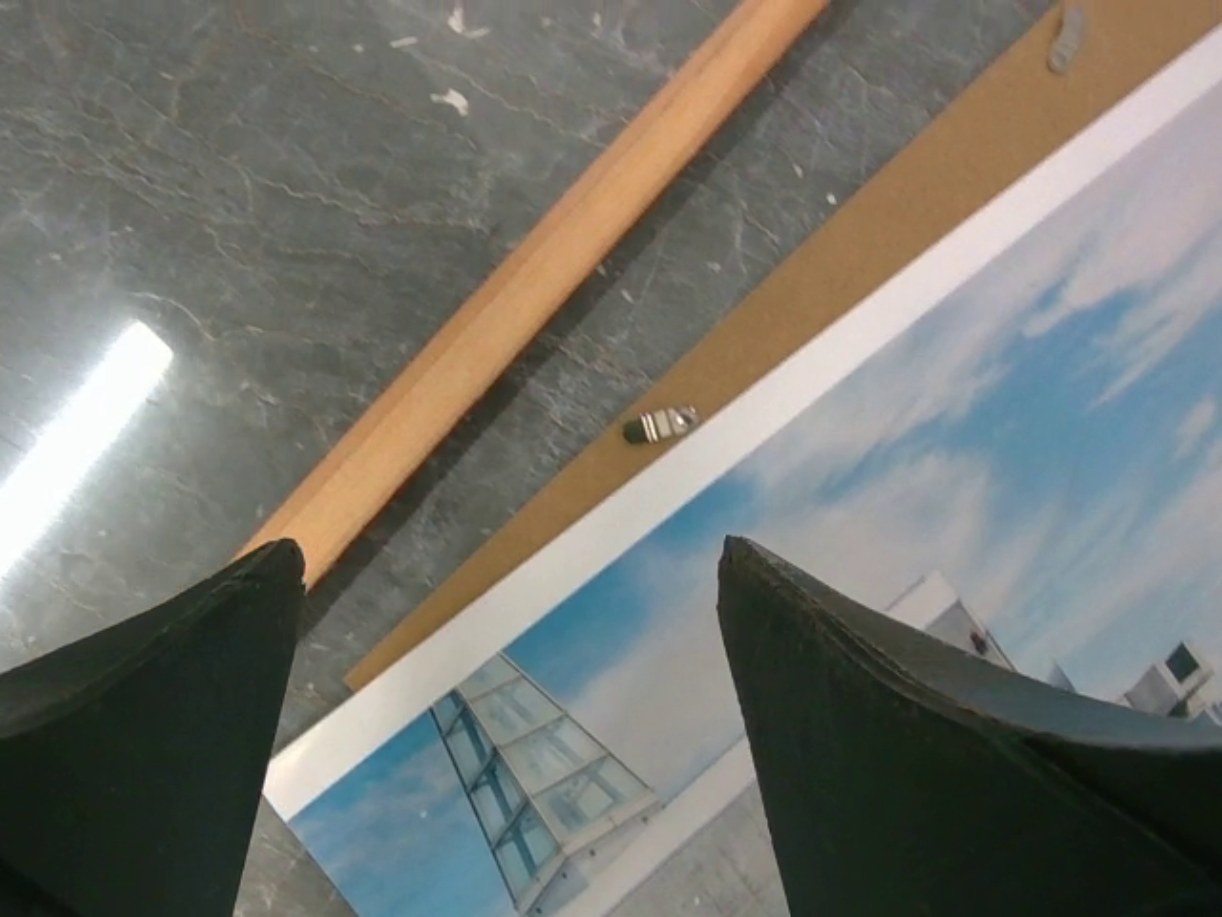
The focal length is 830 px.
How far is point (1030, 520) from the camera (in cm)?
24.6
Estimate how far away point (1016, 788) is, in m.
0.061
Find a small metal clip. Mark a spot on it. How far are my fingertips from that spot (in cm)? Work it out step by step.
Where the fingertips would meet: pixel (507, 556), depth ≈ 14.9 cm
Small metal clip: pixel (661, 425), depth ≈ 23.4 cm
Ahead = object depth - fingertip depth = 23.4 - 14.9 = 8.5 cm
Right of the fingertips ≈ 4.3 cm
Down from the fingertips ≈ -2.8 cm
Distance = √(ahead² + right² + down²) = √(8.5² + 4.3² + (-2.8)²) = 9.9 cm
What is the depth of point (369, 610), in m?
0.220
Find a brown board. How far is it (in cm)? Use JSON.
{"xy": [1026, 106], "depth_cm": 26.3}
